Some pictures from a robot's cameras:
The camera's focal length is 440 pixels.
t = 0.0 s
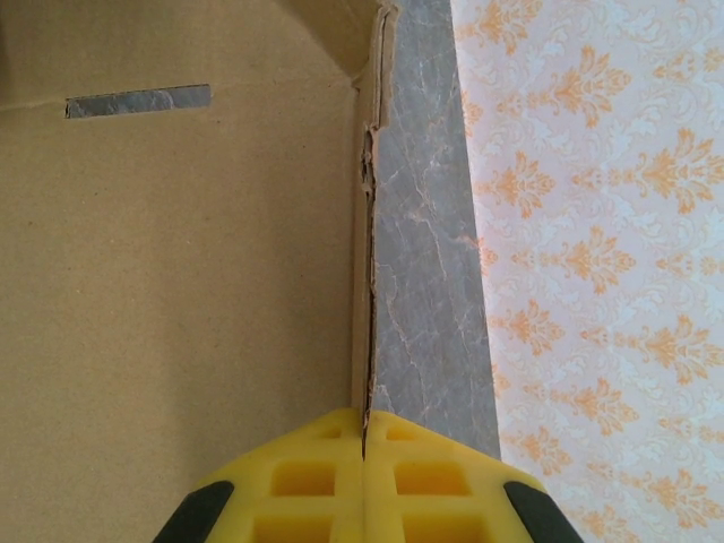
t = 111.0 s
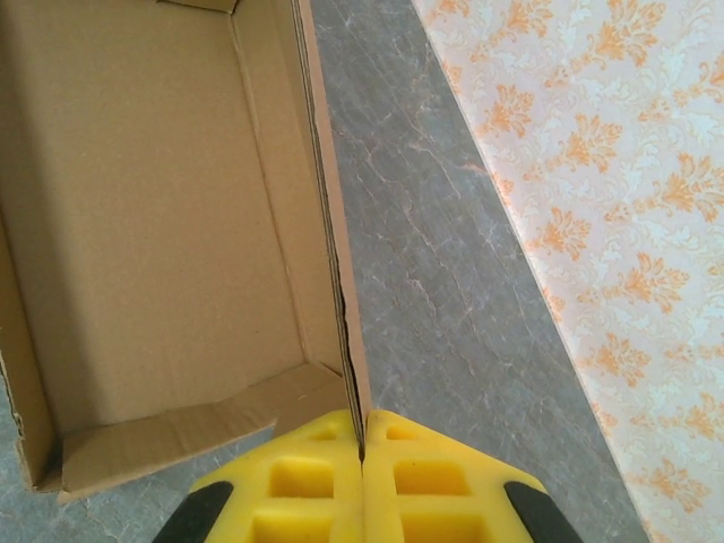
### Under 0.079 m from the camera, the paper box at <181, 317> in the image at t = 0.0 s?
no

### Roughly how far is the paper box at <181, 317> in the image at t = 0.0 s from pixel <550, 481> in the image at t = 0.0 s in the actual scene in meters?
Estimated: 0.474 m.

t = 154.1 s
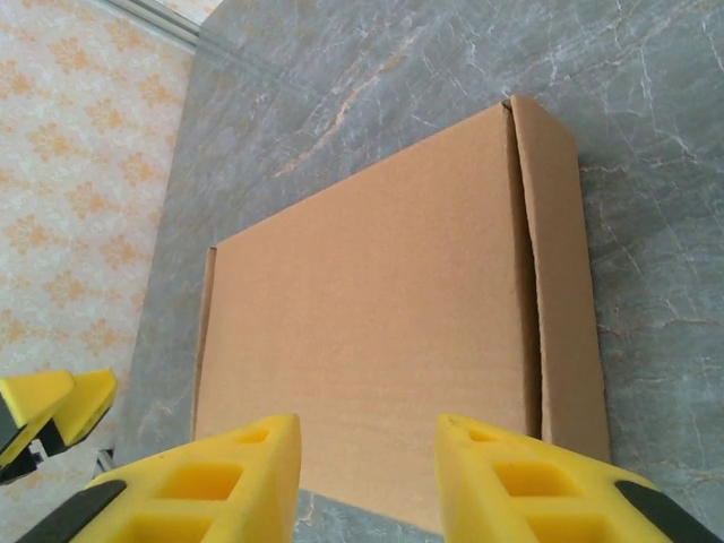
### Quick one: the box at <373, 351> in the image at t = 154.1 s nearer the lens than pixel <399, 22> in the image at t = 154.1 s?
yes

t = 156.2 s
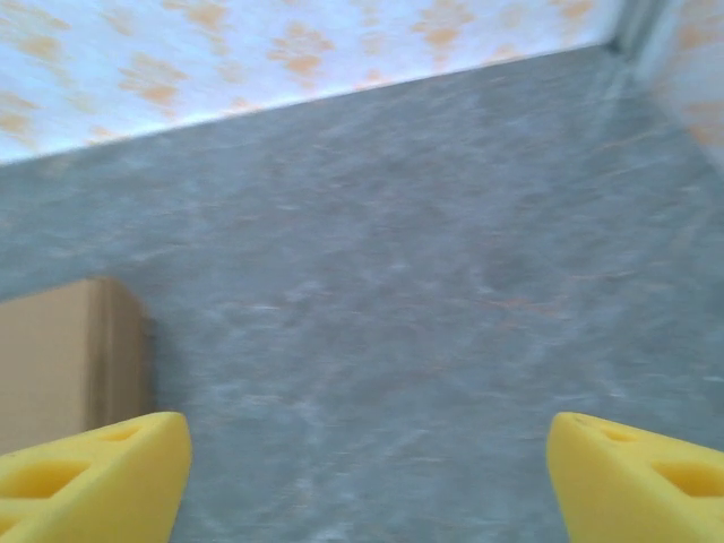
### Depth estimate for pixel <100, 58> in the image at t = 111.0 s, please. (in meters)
Approximately 0.241 m.

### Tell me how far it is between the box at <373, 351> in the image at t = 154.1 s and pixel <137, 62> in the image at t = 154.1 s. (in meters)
0.763 m or so.

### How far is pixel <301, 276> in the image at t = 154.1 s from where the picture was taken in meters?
Roughly 0.258 m from the viewpoint.

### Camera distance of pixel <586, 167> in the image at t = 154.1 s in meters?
That's 0.198 m.

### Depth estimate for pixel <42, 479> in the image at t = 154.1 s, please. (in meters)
Depth: 0.665 m.

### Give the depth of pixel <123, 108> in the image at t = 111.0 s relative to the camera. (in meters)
0.242 m, roughly.

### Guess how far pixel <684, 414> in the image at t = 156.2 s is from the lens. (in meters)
0.256 m or so.

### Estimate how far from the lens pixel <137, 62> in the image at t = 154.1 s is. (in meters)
Close to 0.736 m.

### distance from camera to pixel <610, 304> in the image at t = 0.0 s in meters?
0.382 m, roughly.

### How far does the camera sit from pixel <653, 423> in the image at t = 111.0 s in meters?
Depth: 0.452 m.

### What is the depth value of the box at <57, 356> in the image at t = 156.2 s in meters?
That's 0.246 m.

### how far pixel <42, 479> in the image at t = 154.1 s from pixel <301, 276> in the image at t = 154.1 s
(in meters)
I get 0.686 m.

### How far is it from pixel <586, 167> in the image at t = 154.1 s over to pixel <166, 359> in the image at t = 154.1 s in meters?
It's about 0.527 m.

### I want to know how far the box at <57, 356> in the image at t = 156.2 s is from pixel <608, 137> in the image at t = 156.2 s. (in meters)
Around 0.438 m.

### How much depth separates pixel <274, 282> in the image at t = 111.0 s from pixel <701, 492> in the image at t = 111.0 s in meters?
Approximately 0.165 m.

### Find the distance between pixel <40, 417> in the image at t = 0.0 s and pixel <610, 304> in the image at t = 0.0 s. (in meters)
Estimated: 0.399 m.

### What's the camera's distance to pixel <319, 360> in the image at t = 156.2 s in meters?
The camera is 0.291 m from pixel <319, 360> in the image at t = 156.2 s.

